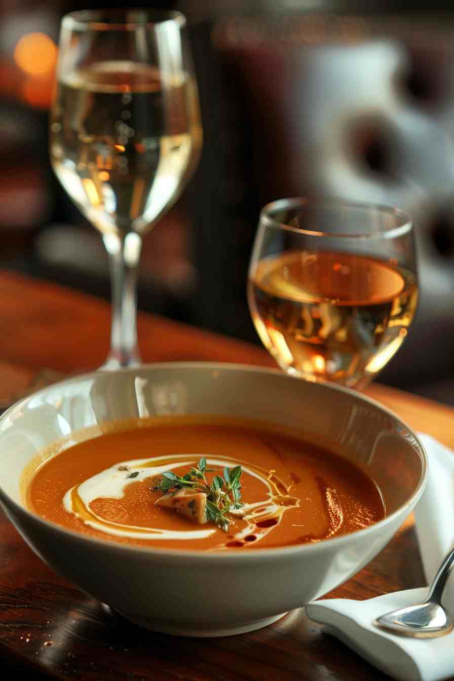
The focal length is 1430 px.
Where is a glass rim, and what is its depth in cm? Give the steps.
Pixel: (337, 205)
Edges: (260, 212), (412, 224)
Apparent size = √((412 − 260)² + (224 − 212)²) = 152 px
Real size ≈ 7.6 cm
Distance = focal length × real size / apparent size = 1430 × 7.6 / 152 = 71.5 cm
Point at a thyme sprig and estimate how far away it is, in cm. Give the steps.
Pixel: (213, 490)
Edges: (163, 473), (243, 504)
Apparent size = √((243 − 163)² + (504 − 473)²) = 86 px
Real size ≈ 3.4 cm
Distance = focal length × real size / apparent size = 1430 × 3.4 / 86 = 56.5 cm
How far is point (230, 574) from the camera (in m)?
0.502
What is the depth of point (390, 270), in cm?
68.7
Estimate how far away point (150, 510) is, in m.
0.556
